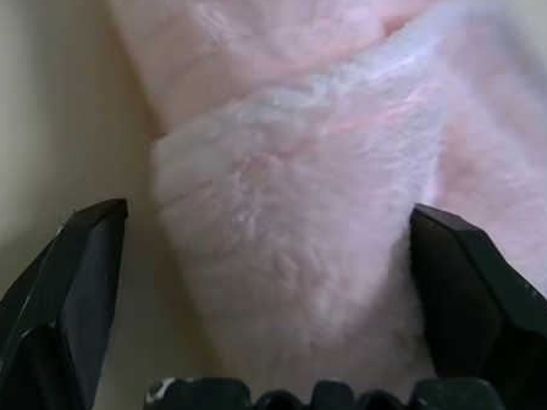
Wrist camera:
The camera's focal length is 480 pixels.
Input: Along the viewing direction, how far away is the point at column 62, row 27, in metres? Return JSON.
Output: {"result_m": 0.132}
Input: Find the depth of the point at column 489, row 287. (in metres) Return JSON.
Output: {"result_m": 0.089}
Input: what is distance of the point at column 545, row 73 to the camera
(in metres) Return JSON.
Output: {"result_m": 0.265}
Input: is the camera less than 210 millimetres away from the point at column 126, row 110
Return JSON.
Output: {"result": true}
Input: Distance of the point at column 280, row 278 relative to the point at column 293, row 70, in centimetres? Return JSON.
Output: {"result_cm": 5.0}
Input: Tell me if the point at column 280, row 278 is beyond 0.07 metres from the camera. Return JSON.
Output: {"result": true}
